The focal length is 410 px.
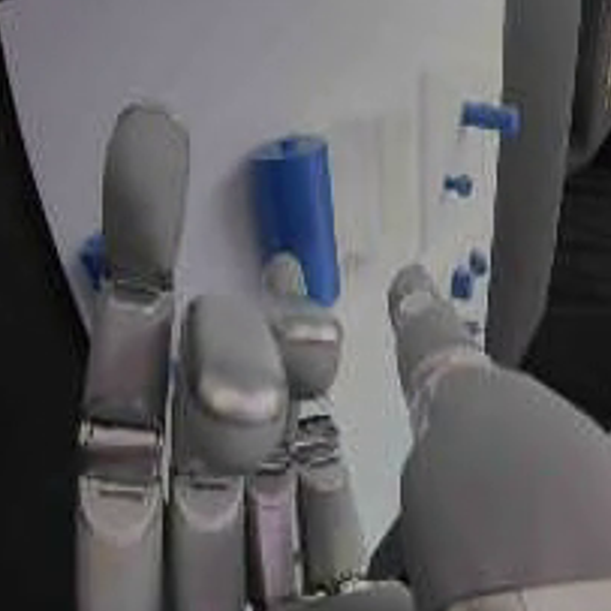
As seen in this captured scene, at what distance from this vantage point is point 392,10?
0.212m

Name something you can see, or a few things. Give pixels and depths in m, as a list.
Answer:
- cylinder (299,194): 0.155 m

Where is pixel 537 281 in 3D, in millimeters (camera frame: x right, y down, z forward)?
(427, -43, 669)

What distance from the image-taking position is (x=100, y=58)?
11.9 centimetres

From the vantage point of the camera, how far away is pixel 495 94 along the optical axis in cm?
33.4

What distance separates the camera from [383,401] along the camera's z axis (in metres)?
0.303

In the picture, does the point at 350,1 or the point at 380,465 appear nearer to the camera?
the point at 350,1

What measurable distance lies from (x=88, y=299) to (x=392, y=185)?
7.24 inches

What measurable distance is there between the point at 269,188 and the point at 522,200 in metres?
0.447

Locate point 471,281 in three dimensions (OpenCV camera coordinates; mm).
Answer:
(142, -18, 329)

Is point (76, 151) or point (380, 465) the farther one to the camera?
point (380, 465)

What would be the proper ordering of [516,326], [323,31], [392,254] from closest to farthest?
[323,31], [392,254], [516,326]

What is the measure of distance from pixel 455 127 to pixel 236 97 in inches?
7.78

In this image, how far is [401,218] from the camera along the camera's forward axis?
265mm

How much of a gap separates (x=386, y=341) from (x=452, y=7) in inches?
8.09

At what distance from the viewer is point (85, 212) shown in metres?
0.129

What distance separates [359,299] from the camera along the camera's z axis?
252mm

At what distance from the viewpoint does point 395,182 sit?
25.0 cm
